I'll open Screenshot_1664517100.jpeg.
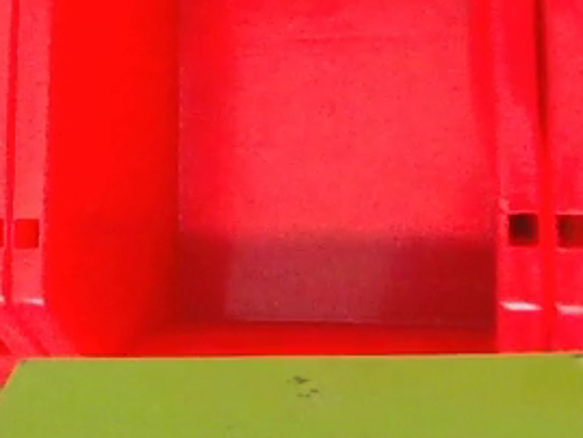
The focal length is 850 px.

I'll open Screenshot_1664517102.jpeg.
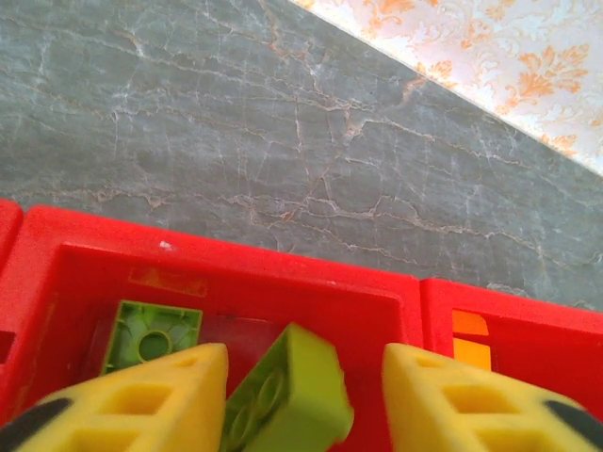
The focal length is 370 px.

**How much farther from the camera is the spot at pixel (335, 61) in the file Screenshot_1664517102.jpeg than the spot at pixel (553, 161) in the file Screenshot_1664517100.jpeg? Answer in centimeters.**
9.4 centimeters

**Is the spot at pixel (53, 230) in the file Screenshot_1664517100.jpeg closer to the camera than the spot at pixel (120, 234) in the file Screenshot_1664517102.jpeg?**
no

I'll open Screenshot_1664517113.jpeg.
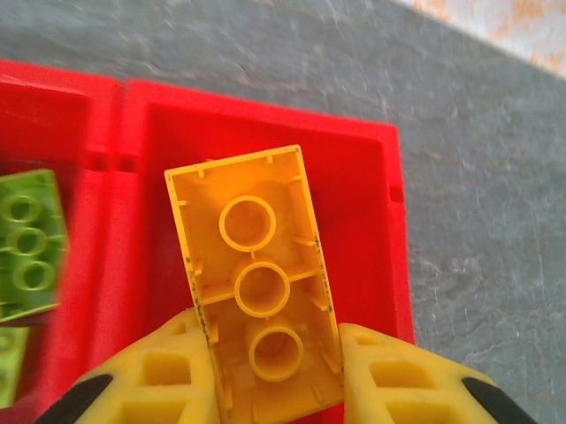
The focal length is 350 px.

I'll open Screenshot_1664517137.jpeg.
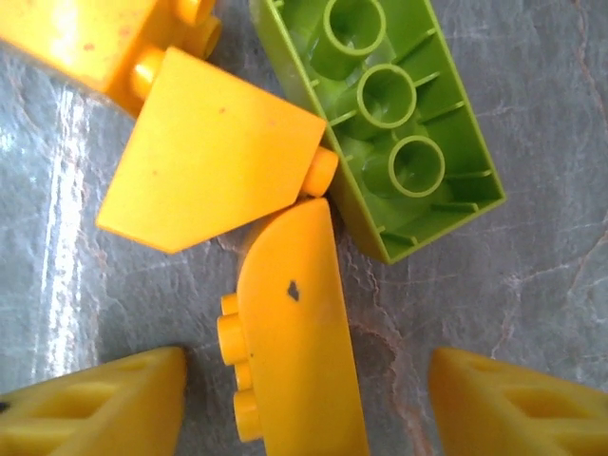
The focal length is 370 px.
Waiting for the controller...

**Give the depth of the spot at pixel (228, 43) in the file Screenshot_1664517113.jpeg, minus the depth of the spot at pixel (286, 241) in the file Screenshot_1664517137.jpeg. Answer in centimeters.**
17.3 centimeters

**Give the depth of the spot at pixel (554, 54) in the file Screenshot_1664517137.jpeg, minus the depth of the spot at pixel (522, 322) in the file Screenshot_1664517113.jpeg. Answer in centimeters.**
-14.7 centimeters

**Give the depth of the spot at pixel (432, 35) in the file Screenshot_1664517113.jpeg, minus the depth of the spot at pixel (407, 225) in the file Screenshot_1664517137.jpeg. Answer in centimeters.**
20.7 centimeters

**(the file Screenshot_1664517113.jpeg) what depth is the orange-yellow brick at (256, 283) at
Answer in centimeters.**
roughly 8.3 centimeters

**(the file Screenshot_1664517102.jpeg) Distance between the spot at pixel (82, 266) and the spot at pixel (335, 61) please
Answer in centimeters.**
roughly 22.3 centimeters

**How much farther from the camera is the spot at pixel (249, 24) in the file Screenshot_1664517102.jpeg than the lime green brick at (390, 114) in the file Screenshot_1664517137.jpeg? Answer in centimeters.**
16.1 centimeters

